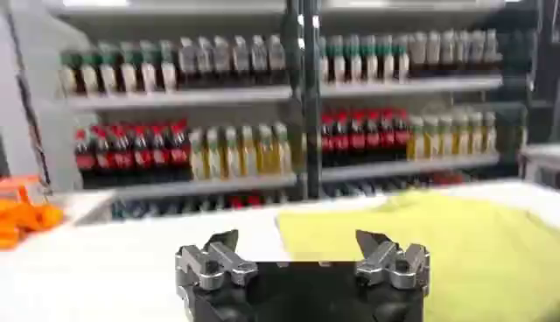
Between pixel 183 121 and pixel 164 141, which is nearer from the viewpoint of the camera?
pixel 164 141

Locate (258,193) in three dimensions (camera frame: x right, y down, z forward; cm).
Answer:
(-10.8, 14.0, 140.0)

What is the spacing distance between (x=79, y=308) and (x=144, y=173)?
85.4 centimetres

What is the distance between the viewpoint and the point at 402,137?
1.309 meters

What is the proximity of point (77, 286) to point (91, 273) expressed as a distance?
3.5 centimetres

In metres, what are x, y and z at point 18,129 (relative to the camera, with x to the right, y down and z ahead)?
(-1.552, -0.211, 1.698)

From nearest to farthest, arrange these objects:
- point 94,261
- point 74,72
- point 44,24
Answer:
point 94,261 → point 74,72 → point 44,24

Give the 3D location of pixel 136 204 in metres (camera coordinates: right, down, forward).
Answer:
(-0.685, 0.188, 1.369)

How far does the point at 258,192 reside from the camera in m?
1.413

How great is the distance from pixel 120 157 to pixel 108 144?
70 mm

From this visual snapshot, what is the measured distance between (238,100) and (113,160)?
1.796 ft

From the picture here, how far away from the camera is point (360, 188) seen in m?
1.436

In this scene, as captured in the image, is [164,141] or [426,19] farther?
[426,19]

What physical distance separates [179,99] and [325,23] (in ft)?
2.515

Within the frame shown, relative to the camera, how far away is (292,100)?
120.6 centimetres

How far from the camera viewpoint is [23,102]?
966 mm

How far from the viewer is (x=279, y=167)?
4.105 feet

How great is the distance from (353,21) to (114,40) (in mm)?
1152

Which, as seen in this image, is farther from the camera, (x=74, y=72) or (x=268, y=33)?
(x=268, y=33)

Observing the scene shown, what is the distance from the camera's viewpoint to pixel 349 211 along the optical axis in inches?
25.50

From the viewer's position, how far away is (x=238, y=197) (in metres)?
1.345

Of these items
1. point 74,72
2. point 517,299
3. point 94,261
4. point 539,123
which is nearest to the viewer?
point 517,299

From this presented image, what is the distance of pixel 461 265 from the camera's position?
43.7cm
